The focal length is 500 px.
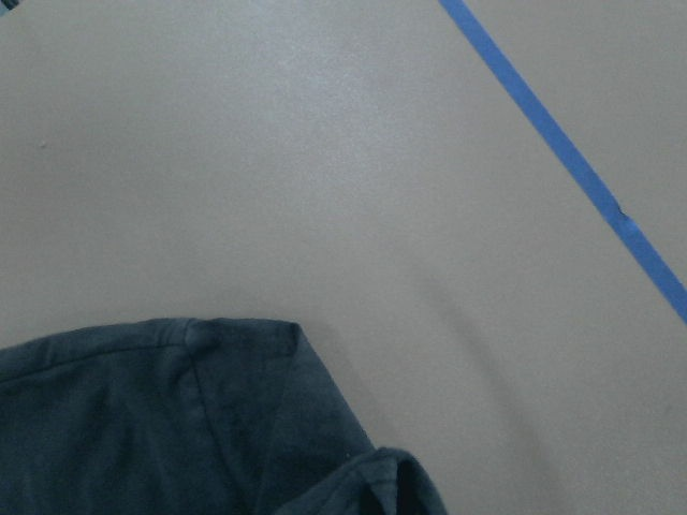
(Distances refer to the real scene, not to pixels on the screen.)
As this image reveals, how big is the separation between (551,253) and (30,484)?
26.0 cm

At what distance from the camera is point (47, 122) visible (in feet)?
0.83

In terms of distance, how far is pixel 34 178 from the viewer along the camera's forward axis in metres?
0.25

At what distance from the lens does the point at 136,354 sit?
228mm

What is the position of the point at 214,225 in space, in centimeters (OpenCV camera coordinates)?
(-6.3, -1.5, 24.0)

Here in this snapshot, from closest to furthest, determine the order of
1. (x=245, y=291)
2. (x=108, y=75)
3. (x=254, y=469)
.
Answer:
1. (x=254, y=469)
2. (x=245, y=291)
3. (x=108, y=75)

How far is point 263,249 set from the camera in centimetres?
23.7

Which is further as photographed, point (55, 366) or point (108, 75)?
point (108, 75)

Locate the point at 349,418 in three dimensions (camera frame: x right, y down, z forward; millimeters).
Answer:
(2, 71, 215)

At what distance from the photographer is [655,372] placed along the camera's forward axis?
219mm

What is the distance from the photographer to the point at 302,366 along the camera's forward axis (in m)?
0.22

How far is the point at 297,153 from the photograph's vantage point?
24.4 centimetres

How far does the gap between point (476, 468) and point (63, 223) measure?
22.5 centimetres

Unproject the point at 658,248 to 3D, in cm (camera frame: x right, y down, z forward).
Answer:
(14.4, -0.3, 22.7)

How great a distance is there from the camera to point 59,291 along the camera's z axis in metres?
0.24

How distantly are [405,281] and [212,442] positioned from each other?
4.40 inches

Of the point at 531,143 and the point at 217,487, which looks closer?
the point at 217,487

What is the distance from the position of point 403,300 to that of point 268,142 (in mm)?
102

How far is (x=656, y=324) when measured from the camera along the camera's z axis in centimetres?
22.2

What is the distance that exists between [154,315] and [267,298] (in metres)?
0.05

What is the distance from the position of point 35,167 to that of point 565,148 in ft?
0.86

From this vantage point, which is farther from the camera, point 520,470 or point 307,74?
point 307,74

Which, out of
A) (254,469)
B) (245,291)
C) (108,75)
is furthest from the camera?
(108,75)
